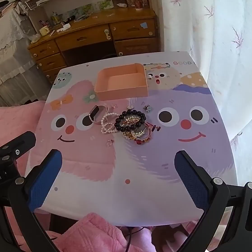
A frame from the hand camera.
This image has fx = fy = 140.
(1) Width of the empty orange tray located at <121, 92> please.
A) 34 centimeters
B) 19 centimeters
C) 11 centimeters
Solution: B
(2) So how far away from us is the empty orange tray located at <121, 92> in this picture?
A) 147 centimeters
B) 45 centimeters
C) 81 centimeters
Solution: B
